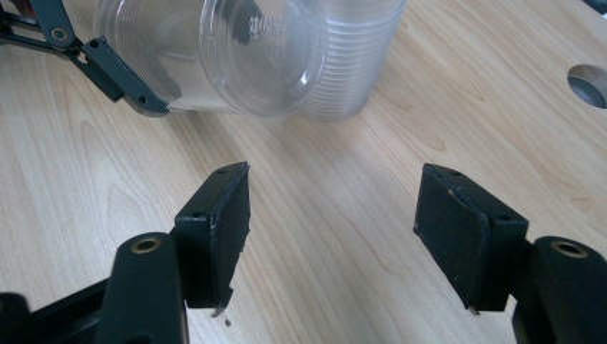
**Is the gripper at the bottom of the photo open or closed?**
The gripper is open, with a wide gap between its two jaws.

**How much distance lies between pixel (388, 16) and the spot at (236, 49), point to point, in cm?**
10.5 centimetres

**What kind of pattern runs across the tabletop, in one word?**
Woodgrain

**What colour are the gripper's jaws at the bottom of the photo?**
The jaws are black.

